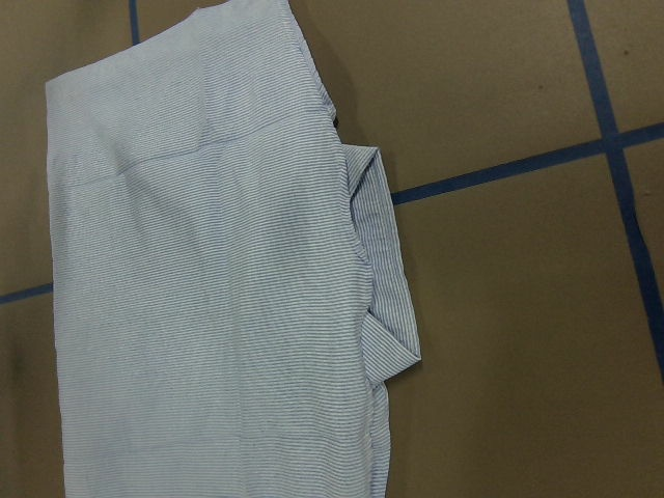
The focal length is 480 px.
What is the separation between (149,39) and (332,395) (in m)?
0.402

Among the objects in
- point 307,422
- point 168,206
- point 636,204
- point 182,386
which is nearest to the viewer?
point 636,204

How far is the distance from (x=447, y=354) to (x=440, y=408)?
0.039 metres

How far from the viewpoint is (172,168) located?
46.5 cm

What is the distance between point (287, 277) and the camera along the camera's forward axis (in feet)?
1.293

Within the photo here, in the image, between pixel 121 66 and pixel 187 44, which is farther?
pixel 121 66

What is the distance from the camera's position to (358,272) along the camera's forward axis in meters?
0.362

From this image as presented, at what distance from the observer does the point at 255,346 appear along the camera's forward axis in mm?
398

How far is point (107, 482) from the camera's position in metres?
0.451

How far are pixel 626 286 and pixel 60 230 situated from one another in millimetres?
531

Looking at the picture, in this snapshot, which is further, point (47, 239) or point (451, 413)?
point (47, 239)

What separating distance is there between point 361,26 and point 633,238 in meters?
0.261

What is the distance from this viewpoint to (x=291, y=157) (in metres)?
0.402

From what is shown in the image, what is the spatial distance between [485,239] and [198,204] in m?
0.260

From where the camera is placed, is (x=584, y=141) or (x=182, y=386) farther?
(x=182, y=386)

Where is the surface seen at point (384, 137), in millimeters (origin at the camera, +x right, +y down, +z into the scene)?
(41, -87, 380)

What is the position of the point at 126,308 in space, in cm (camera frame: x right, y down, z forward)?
(-20.1, 5.9, 46.6)

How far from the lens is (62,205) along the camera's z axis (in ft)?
1.727

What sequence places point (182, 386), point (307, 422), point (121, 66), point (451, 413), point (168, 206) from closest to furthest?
1. point (451, 413)
2. point (307, 422)
3. point (182, 386)
4. point (168, 206)
5. point (121, 66)

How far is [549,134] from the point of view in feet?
1.091

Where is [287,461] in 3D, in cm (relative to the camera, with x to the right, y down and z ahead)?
(-3.6, 17.1, 38.4)

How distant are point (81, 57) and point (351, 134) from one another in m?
0.357

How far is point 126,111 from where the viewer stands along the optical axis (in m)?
0.501
